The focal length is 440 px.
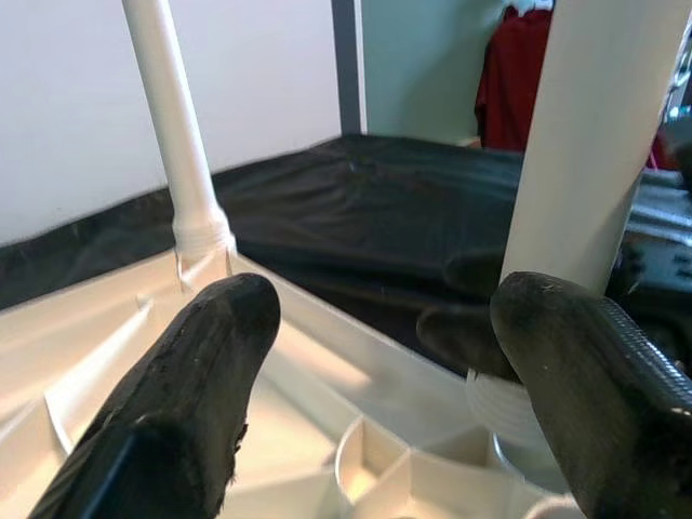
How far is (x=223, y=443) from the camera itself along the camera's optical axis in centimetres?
6.9

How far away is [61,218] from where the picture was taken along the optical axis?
0.576 m

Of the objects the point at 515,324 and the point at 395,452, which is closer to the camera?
the point at 515,324

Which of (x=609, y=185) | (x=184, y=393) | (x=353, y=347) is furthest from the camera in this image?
(x=353, y=347)

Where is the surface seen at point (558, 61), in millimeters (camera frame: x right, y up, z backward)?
(54, 51, -114)

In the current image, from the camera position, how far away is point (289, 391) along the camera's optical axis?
0.248m

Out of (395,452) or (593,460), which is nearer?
(593,460)

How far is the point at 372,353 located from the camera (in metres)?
0.250

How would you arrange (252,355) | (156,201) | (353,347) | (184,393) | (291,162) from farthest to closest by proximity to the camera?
(291,162)
(156,201)
(353,347)
(252,355)
(184,393)

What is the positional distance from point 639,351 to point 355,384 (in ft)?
0.650

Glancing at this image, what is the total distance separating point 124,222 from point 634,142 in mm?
567

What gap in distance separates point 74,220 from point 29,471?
449 mm

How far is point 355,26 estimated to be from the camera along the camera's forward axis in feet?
3.025

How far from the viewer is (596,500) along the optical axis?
6.7 cm

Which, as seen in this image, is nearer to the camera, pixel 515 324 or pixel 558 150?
pixel 515 324

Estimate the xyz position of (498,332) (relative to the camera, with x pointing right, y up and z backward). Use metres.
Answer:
(0.035, -0.017, -0.102)

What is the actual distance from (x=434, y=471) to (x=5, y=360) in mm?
272

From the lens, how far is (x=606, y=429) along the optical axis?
63 mm

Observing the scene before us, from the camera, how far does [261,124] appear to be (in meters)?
0.815

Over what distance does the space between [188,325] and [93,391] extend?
0.787 ft

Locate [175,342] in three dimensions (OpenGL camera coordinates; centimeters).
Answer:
(-2.7, -1.3, -6.8)

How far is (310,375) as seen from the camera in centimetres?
24.2
